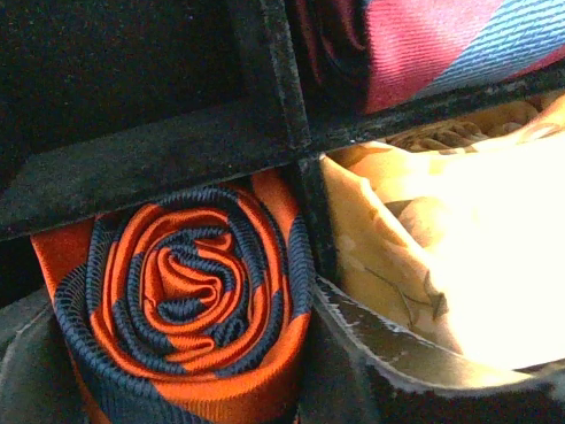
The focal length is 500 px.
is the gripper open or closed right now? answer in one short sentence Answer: it's open, with its fingers apart on either side of the rolled fabric.
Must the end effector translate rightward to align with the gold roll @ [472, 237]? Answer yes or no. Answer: yes
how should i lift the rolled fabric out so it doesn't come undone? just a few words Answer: grip both sides gently, lift straight up
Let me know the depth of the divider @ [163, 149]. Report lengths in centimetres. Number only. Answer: 12.9
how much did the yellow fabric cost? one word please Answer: unknown
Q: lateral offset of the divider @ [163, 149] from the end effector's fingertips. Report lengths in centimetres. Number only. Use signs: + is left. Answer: 0.7
